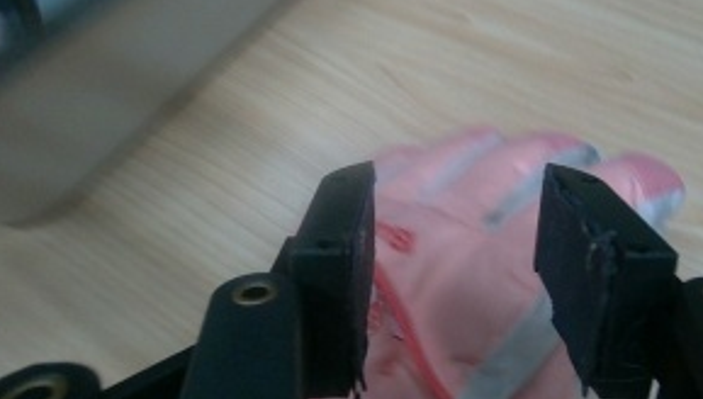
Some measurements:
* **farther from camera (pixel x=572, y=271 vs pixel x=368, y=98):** pixel x=368, y=98
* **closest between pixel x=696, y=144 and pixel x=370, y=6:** pixel x=696, y=144
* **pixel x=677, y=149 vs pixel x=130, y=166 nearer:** pixel x=677, y=149
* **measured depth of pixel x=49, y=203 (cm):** 26
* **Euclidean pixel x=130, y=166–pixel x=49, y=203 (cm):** 4
